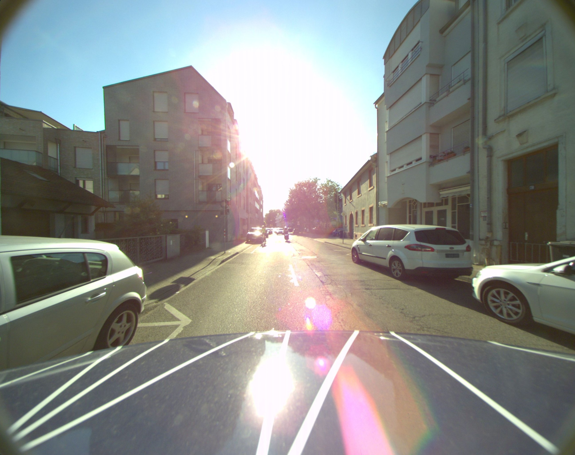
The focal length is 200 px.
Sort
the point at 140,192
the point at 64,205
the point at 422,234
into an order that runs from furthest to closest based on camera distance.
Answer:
1. the point at 140,192
2. the point at 64,205
3. the point at 422,234

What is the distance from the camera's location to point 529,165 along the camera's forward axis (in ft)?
22.4

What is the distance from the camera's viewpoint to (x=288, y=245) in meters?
18.0

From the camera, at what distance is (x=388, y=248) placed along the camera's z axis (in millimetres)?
6289

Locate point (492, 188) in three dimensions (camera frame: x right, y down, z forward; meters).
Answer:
(6.91, -1.40, 6.84)

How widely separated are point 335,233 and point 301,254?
994 inches

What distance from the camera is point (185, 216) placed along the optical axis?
20.4 meters

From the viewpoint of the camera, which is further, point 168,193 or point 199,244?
point 168,193

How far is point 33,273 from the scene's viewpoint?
5.90 ft

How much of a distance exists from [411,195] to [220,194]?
1680 centimetres

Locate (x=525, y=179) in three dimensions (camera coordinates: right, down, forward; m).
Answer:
(7.17, -1.53, 6.12)

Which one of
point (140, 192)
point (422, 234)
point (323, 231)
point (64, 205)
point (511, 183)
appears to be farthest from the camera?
point (323, 231)

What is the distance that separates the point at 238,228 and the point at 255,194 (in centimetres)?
2346

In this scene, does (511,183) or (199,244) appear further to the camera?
(199,244)

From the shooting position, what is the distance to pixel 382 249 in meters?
6.60

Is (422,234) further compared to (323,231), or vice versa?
(323,231)

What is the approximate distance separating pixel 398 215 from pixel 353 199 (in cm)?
881

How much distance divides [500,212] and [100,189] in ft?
93.2

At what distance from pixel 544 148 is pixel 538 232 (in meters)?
2.33

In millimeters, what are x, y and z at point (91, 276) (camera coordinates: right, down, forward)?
(-2260, 529, 2309)

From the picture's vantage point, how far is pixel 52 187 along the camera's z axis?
11.7m

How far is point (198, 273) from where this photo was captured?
303 inches

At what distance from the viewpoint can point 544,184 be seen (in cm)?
568
